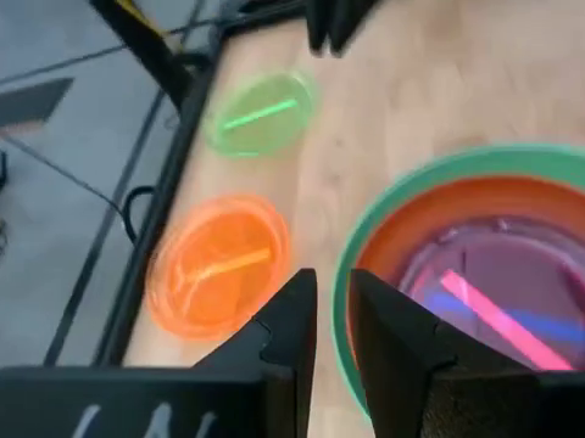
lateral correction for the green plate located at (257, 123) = left
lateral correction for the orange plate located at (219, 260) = left
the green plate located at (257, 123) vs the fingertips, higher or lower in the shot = higher
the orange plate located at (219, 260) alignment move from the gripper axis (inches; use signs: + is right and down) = -3.7, 4.7
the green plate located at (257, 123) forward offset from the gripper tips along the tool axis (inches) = 16.8
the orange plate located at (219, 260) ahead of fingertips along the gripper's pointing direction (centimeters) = 27.2
